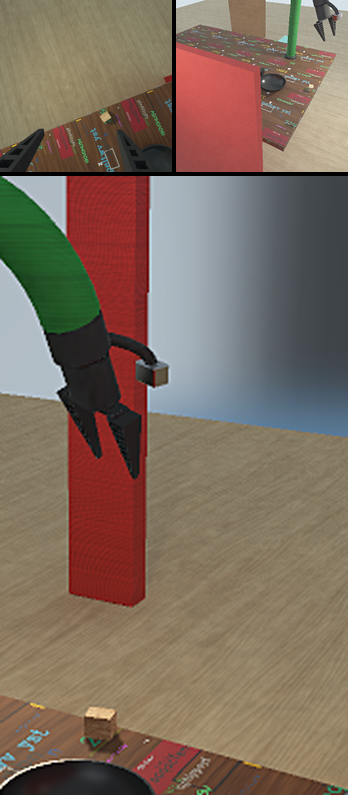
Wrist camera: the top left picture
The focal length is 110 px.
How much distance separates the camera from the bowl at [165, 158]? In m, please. 0.337 m
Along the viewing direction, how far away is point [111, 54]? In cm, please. 108.0 cm
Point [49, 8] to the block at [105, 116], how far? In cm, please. 147.2 cm
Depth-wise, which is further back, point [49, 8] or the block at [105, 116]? point [49, 8]
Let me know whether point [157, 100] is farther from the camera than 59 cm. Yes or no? no
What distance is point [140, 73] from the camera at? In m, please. 1.002 m
